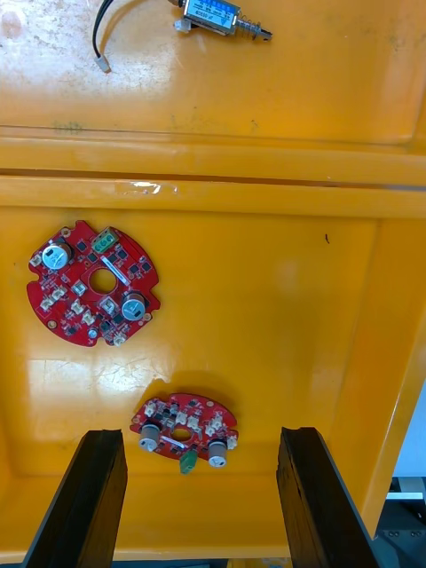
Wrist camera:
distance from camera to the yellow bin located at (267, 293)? Seen from the camera, the yellow bin located at (267, 293) lies at a depth of 26.9 centimeters.
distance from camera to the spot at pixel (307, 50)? Seen from the camera, the spot at pixel (307, 50) lies at a depth of 21.1 centimeters.
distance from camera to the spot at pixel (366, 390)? Seen from the camera, the spot at pixel (366, 390) lies at a depth of 26.7 centimeters.
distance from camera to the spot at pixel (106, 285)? Seen from the camera, the spot at pixel (106, 285) lies at a depth of 25.8 centimeters.
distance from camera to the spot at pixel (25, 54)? Seen from the camera, the spot at pixel (25, 54) lies at a depth of 20.7 centimeters.
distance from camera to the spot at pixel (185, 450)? Seen from the camera, the spot at pixel (185, 450) lies at a depth of 31.9 centimeters.
